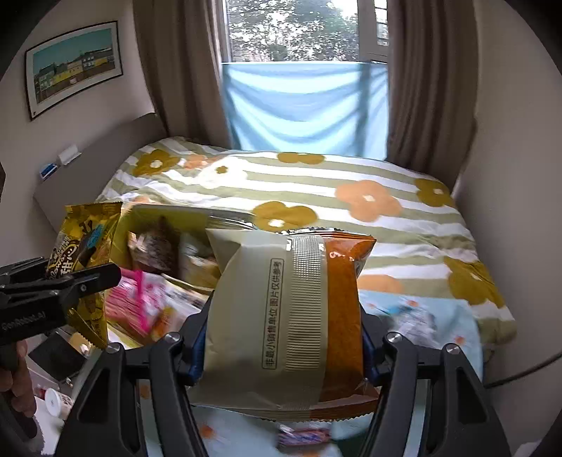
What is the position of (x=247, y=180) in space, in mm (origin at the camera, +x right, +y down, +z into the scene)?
(-169, -300, 1065)

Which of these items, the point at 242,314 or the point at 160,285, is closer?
the point at 242,314

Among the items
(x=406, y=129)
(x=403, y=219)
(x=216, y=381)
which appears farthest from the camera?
(x=406, y=129)

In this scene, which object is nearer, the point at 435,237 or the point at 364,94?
the point at 435,237

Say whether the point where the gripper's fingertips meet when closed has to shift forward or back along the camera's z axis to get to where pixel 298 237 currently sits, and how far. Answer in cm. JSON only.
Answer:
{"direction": "back", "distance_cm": 2.1}

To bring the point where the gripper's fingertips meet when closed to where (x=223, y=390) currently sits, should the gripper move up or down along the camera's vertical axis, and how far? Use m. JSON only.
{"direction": "down", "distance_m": 0.025}

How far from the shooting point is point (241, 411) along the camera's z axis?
0.074 metres

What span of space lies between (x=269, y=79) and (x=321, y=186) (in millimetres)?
934

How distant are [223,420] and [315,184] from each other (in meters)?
0.975

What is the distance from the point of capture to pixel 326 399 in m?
0.069

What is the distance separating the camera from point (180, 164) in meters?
1.210

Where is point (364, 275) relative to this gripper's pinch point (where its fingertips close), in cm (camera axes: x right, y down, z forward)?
(24.9, 7.0, 48.1)

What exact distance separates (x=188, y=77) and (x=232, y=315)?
1.797m

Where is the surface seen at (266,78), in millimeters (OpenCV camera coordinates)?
(-105, -1125, 1203)

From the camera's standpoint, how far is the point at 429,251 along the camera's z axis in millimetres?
671

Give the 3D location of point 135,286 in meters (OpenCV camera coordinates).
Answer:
(-0.252, 0.081, 0.306)

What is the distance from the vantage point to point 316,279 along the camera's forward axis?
0.300 ft

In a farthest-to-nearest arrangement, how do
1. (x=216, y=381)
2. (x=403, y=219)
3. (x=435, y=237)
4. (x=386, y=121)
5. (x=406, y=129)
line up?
(x=386, y=121) > (x=406, y=129) > (x=403, y=219) > (x=435, y=237) > (x=216, y=381)

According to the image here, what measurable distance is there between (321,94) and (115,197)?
1466 millimetres

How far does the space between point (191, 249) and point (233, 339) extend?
0.323 m

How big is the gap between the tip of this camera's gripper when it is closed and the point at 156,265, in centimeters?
36.2

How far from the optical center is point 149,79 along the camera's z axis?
1.077 metres

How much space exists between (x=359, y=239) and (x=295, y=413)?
3.75 inches

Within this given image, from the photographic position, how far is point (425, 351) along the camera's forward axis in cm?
6.5

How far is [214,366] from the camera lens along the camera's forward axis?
0.236ft

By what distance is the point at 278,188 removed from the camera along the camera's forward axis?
100.3 cm

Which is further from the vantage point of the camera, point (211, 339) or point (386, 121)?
point (386, 121)
